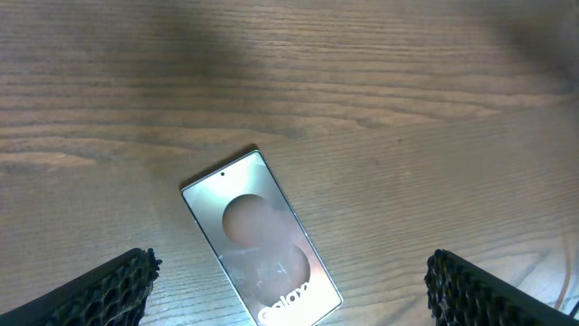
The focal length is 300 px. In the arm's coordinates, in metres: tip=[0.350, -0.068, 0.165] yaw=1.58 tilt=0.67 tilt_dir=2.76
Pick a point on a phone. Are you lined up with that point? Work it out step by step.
Phone: at (242, 211)
Going straight down, the gripper lands at: (234, 231)
Gap right in the picture ≈ 0.006 m
Gap up in the picture ≈ 0.017 m
Picture right, in the arm's axes = (cos(yaw), sin(yaw)) = (cos(1.58), sin(1.58)) = (-0.009, 1.000)
Picture up, in the arm's axes = (-sin(yaw), cos(yaw)) = (-1.000, -0.009)
Move = gap right × picture right + gap up × picture up = 0.006 × (-0.009, 1.000) + 0.017 × (-1.000, -0.009) = (-0.017, 0.006) m
New position = tip + move = (0.350, -0.068) + (-0.017, 0.006) = (0.333, -0.062) m
Distance to move = √((-0.017)² + 0.006²) = 0.018 m
Lined up (within 0.02 m)? 0.018 < 0.02, so yes
